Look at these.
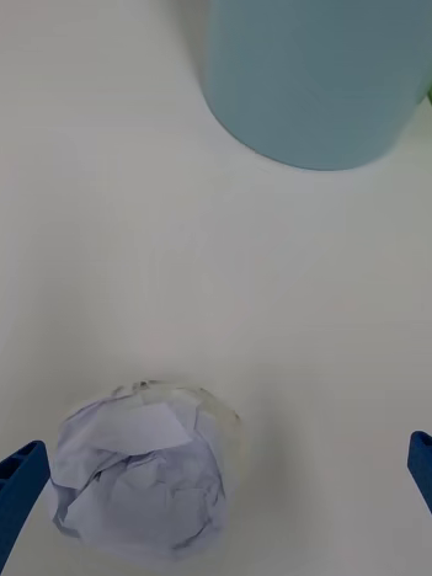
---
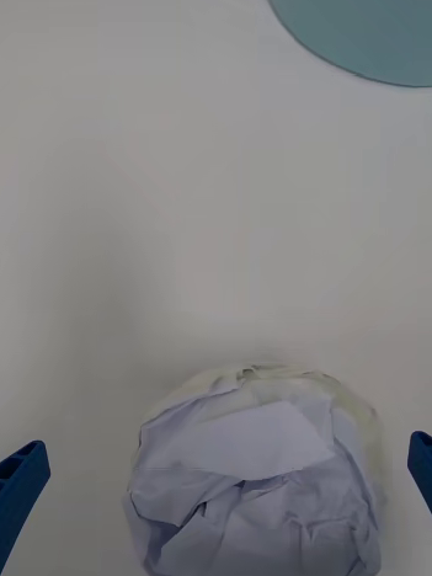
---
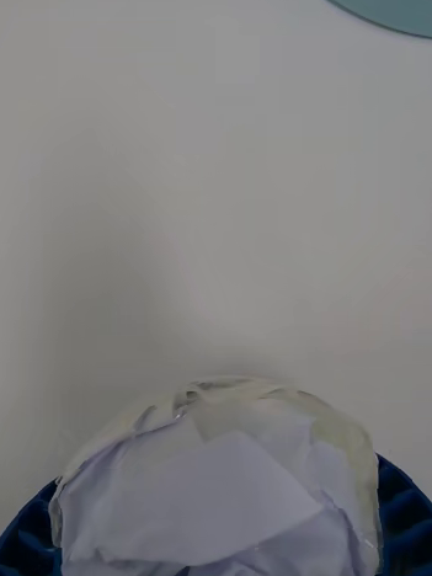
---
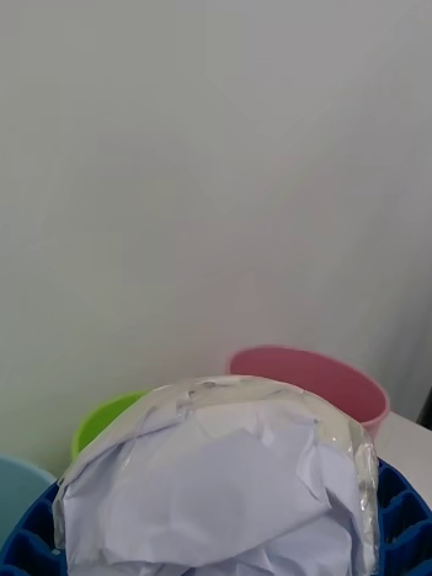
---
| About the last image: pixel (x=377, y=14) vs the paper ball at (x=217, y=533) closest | paper ball at (x=217, y=533) |
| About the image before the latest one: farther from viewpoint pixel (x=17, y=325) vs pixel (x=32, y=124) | pixel (x=32, y=124) |
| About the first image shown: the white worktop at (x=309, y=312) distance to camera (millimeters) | 267 |
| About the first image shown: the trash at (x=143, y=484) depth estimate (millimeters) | 153 |
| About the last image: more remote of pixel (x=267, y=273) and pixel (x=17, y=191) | pixel (x=267, y=273) |
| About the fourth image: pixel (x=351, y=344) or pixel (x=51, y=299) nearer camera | pixel (x=51, y=299) |
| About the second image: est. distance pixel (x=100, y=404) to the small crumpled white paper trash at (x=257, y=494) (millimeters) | 89 |
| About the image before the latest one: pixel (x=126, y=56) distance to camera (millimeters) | 215 |
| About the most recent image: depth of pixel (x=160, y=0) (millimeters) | 392 |
